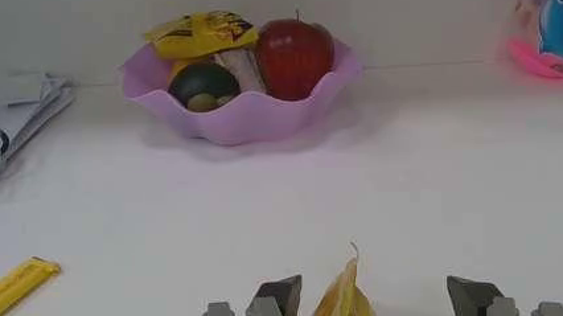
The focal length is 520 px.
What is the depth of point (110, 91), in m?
0.56
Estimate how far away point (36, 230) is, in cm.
34.5
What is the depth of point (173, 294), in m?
0.30
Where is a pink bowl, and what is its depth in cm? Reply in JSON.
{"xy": [255, 117], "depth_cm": 41.4}
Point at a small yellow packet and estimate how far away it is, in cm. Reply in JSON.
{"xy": [193, 35], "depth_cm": 46.6}
